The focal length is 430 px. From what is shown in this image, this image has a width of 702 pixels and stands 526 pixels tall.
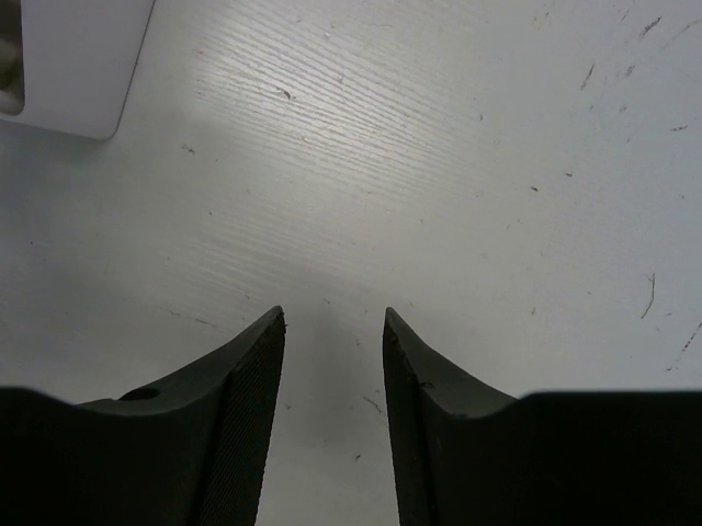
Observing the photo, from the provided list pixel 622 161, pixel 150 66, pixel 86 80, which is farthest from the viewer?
pixel 622 161

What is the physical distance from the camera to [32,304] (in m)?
0.244

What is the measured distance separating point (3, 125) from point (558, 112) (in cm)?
30.6

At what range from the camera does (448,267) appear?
254 mm

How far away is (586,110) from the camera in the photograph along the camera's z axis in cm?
24.4

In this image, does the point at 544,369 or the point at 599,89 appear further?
the point at 544,369

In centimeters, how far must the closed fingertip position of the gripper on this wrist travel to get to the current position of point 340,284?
10.3

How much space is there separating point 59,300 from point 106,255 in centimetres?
3.9

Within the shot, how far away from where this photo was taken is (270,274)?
24.9 cm

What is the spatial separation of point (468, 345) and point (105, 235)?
0.727 ft

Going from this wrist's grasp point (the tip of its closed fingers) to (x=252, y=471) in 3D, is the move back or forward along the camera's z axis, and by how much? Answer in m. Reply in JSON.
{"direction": "back", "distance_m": 0.048}

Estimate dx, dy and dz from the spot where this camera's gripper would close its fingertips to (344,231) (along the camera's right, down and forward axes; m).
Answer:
(0.003, -0.038, 0.098)

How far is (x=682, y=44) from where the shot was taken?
24.2cm

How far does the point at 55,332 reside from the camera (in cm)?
24.8

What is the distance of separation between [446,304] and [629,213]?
122mm

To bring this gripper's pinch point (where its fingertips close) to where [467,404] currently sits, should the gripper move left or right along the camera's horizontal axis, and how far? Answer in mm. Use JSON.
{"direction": "right", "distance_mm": 26}

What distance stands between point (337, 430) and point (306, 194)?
145 mm

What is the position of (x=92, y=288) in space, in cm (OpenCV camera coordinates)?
(-14.9, 1.1, 24.5)

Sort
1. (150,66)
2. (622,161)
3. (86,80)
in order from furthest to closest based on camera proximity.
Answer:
(622,161) → (150,66) → (86,80)

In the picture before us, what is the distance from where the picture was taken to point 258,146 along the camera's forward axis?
0.238 metres

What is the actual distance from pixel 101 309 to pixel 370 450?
0.183m

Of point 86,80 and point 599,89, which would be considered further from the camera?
point 599,89

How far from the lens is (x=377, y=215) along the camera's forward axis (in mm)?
247

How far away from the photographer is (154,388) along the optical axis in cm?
7.9

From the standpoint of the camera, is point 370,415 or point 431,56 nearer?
point 431,56

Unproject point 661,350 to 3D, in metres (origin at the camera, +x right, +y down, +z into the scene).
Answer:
(0.197, 0.051, 0.270)

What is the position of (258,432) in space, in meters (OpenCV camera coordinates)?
(-0.023, 0.041, 0.108)
